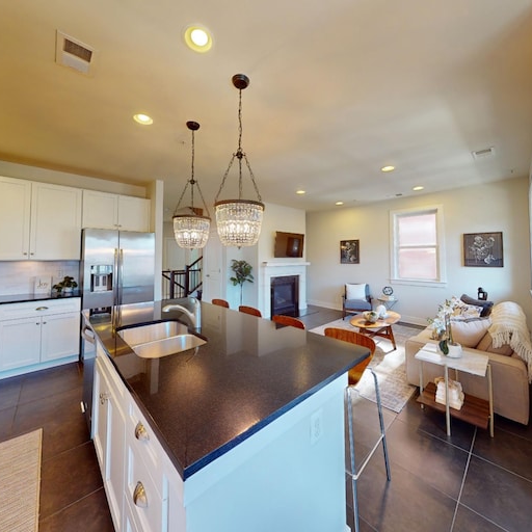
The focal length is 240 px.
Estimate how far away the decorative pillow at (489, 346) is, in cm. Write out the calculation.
Edge pixels: (482, 337), (512, 356)
Real size ≈ 33.1 cm
Apparent size = sqrt((512 - 482)^2 + (356 - 337)^2) = 36 px
Distance from the camera = focal length * real size / apparent size = 240 * 33.1 / 36 = 220.7 cm
